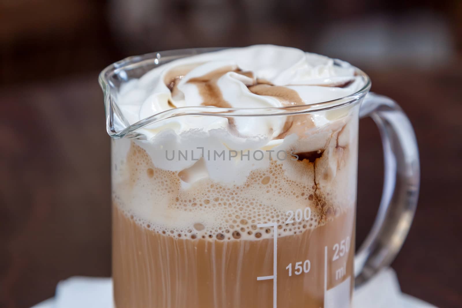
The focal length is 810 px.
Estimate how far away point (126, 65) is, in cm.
24.4
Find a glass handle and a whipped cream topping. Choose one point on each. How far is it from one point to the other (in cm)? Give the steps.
Glass handle: at (393, 187), depth: about 26.4 cm
Whipped cream topping: at (237, 145), depth: about 19.3 cm
Gap in the image plane: about 5.3 cm
Depth gap = 26.4 - 19.3 = 7.1 cm
Distance = sqrt(gap in the image plane^2 + depth gap^2) = sqrt(5.3^2 + 7.1^2) = 8.9 cm
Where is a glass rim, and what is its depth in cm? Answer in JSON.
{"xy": [205, 110], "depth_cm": 19.1}
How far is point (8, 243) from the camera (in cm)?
31.1
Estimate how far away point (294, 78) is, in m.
0.225
